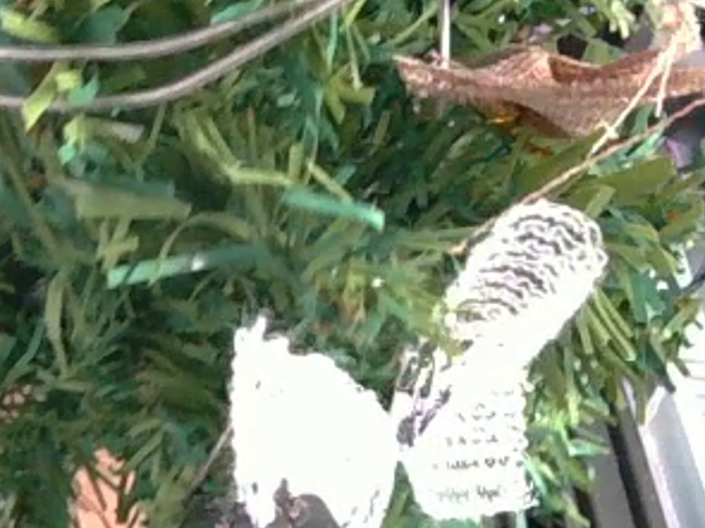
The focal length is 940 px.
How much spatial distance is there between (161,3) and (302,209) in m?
0.027

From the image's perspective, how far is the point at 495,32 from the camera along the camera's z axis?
0.437 feet

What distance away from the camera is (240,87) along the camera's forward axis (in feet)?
0.318

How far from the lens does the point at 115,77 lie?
96mm

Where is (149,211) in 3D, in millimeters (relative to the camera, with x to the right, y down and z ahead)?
(-23, -6, 105)

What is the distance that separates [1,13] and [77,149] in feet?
0.056

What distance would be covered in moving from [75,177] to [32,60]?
14 mm

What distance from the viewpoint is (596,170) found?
0.481 feet

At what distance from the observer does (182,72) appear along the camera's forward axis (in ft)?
0.316

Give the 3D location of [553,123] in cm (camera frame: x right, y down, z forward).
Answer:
(2.9, -2.1, 14.0)

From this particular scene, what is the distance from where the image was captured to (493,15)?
0.130 m

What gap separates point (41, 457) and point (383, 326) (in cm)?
10.8

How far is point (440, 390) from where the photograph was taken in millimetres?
139

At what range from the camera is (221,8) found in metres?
0.096

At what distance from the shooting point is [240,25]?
92mm

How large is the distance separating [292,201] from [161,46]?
2.1 centimetres

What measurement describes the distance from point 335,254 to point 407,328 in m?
0.023

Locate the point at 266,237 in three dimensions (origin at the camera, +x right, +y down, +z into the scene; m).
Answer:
(-0.010, -0.003, 0.106)
